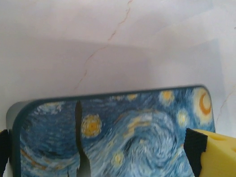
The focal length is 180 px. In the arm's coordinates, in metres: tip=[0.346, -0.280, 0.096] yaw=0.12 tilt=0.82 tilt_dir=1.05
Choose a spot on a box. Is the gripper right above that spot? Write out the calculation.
Box: at (120, 140)
Spot straight below the gripper: (90, 137)
Offset right in the picture ≈ 0.022 m
Offset up in the picture ≈ -0.005 m
Picture right, in the arm's axes = (cos(yaw), sin(yaw)) = (cos(0.12), sin(0.12)) = (0.993, 0.120)
Picture up, in the arm's axes = (-sin(yaw), cos(yaw)) = (-0.120, 0.993)
Move = offset right × picture right + offset up × picture up = 0.022 × (0.993, 0.120) + (-0.005) × (-0.120, 0.993) = (0.022, -0.002) m
New position = tip + move = (0.346, -0.280) + (0.022, -0.002) = (0.368, -0.282) m
Length of the move = √(0.022² + (-0.002)²) = 0.022 m
Lined up (within 0.02 m)? 0.022 ≥ 0.02, so no
